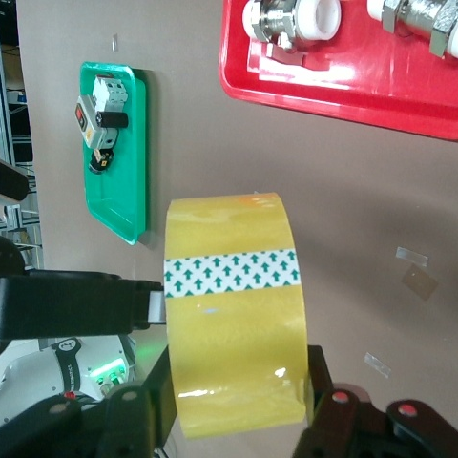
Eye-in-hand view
How wide does the yellow tape roll measure? -> 45 millimeters
Is the yellow tape roll nearer the camera than the green tray, or is it the reverse? -> the yellow tape roll
Roughly how long would you say the yellow tape roll is? -> 89 millimeters
